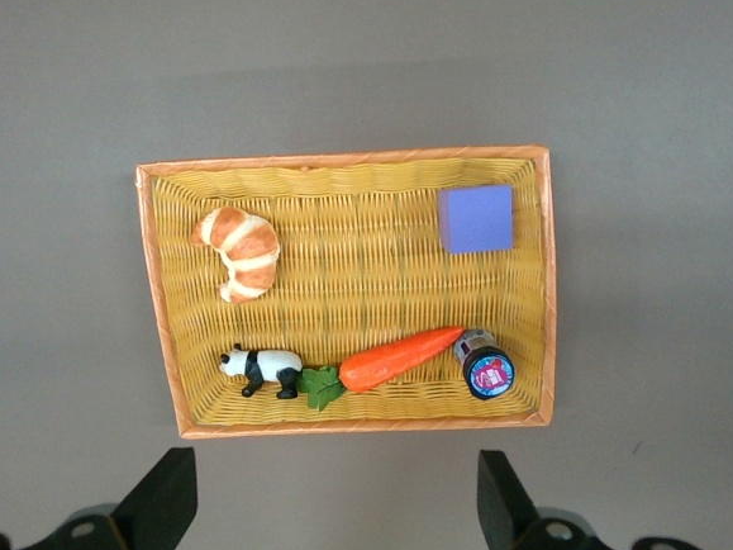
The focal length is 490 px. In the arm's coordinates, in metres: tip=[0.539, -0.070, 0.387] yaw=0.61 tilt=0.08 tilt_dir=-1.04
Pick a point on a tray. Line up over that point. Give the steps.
Tray: pixel (367, 276)
Where the gripper would land: (360, 293)
Error right in the picture: about 0.009 m
Error up in the picture: about 0.018 m
Picture right, in the arm's axes = (cos(yaw), sin(yaw)) = (cos(0.61), sin(0.61)) = (0.820, 0.573)
Picture up, in the arm's axes = (-sin(yaw), cos(yaw)) = (-0.573, 0.820)
Move = error right * picture right + error up * picture up = 0.009 * (0.820, 0.573) + 0.018 * (-0.573, 0.820) = (-0.003, 0.020) m
Goal = tip + move = (0.539, -0.070) + (-0.003, 0.020) = (0.536, -0.050) m
Length of the move = sqrt((-0.003)^2 + 0.020^2) = 0.02022 m
Lined up to begin with (within 0.02 m)? 0.02022 >= 0.02, so no
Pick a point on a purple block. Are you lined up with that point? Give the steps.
Purple block: pixel (474, 213)
Where the gripper would land: (360, 293)
Error right in the picture: about 0.112 m
Error up in the picture: about 0.085 m
Picture right, in the arm's axes = (cos(yaw), sin(yaw)) = (cos(0.61), sin(0.61)) = (0.820, 0.573)
Picture up, in the arm's axes = (-sin(yaw), cos(yaw)) = (-0.573, 0.820)
Move = error right * picture right + error up * picture up = 0.112 * (0.820, 0.573) + 0.085 * (-0.573, 0.820) = (0.043, 0.134) m
Goal = tip + move = (0.539, -0.070) + (0.043, 0.134) = (0.582, 0.064) m
Length of the move = sqrt(0.043^2 + 0.134^2) = 0.141 m
Lined up (within 0.02 m)? 0.141 >= 0.02, so no
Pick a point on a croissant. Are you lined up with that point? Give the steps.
Croissant: pixel (243, 238)
Where the gripper would land: (360, 293)
Error right in the picture: about -0.113 m
Error up in the picture: about 0.065 m
Picture right, in the arm's axes = (cos(yaw), sin(yaw)) = (cos(0.61), sin(0.61)) = (0.820, 0.573)
Picture up, in the arm's axes = (-sin(yaw), cos(yaw)) = (-0.573, 0.820)
Move = error right * picture right + error up * picture up = -0.113 * (0.820, 0.573) + 0.065 * (-0.573, 0.820) = (-0.130, -0.011) m
Goal = tip + move = (0.539, -0.070) + (-0.130, -0.011) = (0.409, -0.081) m
Length of the move = sqrt((-0.130)^2 + (-0.011)^2) = 0.130 m
Lined up (within 0.02 m)? 0.130 >= 0.02, so no
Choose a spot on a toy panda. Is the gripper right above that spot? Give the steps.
Toy panda: pixel (260, 365)
Where the gripper would land: (360, 293)
Error right in the picture: about -0.109 m
Error up in the picture: about -0.072 m
Picture right, in the arm's axes = (cos(yaw), sin(yaw)) = (cos(0.61), sin(0.61)) = (0.820, 0.573)
Picture up, in the arm's axes = (-sin(yaw), cos(yaw)) = (-0.573, 0.820)
Move = error right * picture right + error up * picture up = -0.109 * (0.820, 0.573) + (-0.072) * (-0.573, 0.820) = (-0.048, -0.121) m
Goal = tip + move = (0.539, -0.070) + (-0.048, -0.121) = (0.491, -0.191) m
Length of the move = sqrt((-0.048)^2 + (-0.121)^2) = 0.130 m
Lined up (within 0.02 m)? 0.130 >= 0.02, so no
